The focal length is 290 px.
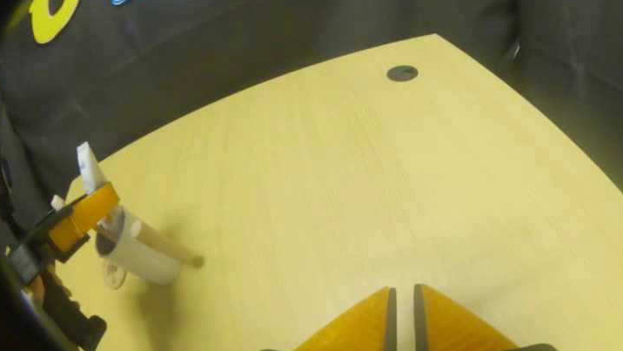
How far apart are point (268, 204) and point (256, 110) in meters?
0.24

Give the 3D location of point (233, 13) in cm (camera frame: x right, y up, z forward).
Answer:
(-19.5, 36.9, 48.5)

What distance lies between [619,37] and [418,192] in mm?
445

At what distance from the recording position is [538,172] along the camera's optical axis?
231mm

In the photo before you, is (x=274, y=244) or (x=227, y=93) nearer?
(x=274, y=244)

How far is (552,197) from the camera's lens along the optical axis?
208 millimetres

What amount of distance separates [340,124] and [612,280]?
41.1cm

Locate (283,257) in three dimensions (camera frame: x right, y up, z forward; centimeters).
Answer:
(-3.5, -10.0, 29.5)

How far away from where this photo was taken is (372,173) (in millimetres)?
323

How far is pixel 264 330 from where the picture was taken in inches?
9.75

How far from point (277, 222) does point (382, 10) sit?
0.55 meters

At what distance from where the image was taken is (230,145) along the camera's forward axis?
46.3cm

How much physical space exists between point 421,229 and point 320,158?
6.75 inches

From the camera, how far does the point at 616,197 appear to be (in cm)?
16.4

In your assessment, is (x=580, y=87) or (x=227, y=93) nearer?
(x=580, y=87)

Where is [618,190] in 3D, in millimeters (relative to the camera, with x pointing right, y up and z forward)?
(328, -27, 165)

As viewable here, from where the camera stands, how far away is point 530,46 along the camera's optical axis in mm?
371

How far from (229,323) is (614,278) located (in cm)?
40.0

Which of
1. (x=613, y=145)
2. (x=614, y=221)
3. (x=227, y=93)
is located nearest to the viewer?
(x=614, y=221)

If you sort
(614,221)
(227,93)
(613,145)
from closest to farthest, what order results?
(614,221)
(613,145)
(227,93)

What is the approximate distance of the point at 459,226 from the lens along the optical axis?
0.24m

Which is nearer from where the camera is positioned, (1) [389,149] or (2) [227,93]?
(1) [389,149]

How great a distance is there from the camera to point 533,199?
217 mm
